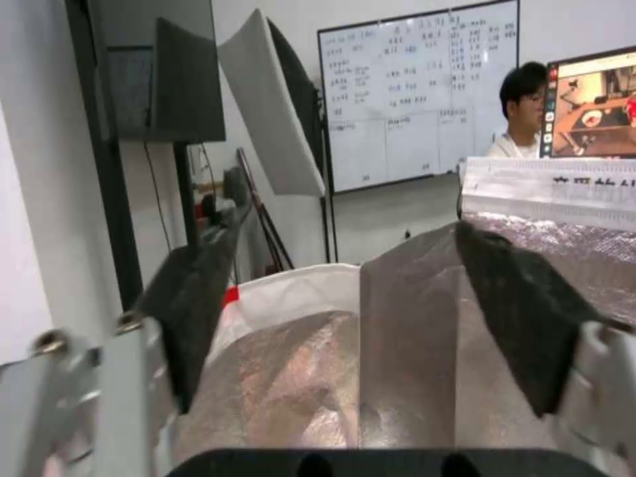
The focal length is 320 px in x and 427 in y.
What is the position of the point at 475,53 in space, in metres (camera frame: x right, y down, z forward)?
(1.272, -1.141, 2.590)

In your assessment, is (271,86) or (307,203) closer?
(271,86)

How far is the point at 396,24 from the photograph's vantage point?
2.522 metres

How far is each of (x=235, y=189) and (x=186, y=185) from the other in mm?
1223

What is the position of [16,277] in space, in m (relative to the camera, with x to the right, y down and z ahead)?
(-0.596, 0.054, 0.632)

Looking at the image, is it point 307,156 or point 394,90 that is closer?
point 307,156

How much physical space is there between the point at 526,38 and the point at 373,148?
4.637 ft

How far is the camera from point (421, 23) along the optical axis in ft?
8.292

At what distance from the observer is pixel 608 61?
85.4 cm

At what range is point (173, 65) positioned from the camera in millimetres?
977

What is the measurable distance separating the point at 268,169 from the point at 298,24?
3.866ft

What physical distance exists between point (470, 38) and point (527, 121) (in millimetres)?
1367

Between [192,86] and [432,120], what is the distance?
2.137 metres

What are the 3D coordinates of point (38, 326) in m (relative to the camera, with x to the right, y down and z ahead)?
(-0.573, 0.131, 0.653)

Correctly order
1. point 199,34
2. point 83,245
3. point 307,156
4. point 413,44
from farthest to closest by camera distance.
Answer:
point 413,44
point 307,156
point 199,34
point 83,245

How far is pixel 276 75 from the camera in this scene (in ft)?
4.671

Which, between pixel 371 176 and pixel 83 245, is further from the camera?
pixel 371 176

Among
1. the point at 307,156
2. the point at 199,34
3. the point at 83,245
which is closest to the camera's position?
the point at 83,245

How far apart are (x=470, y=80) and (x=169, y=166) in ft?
7.978

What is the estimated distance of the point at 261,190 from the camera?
282.4 centimetres

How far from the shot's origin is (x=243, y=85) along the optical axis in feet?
5.367

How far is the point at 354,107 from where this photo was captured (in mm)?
2639

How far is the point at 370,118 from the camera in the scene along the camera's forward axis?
2662 millimetres
